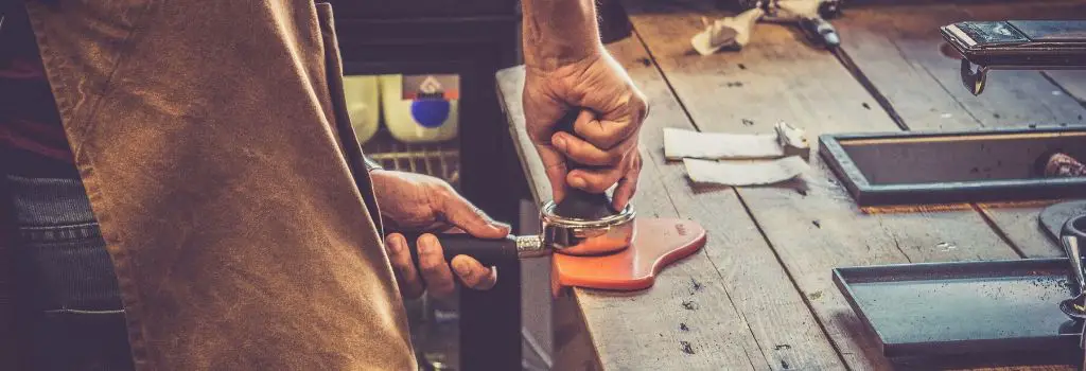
Prompt: Is the orange tamping mat @ 632,259 farther from the camera than the crumpled paper @ 735,144, or is it the other way around?
Response: crumpled paper

Prompt: Is the point at 549,143 farther from the camera than the point at 283,247, or is it the other way around?
Response: point at 549,143

Prompt: Estimate the camera's range to the point at 697,315. Report lengths in feet. Roughly is fine.
Response: 6

Prompt: How far away from the viewer does the point at 828,295 sit, in feet? Roughly is fine.
Response: 6

Prompt: What's the distance between the orange tamping mat @ 632,259 and the crumpled paper @ 735,144, in feet? Roughly is fine.
Response: 1

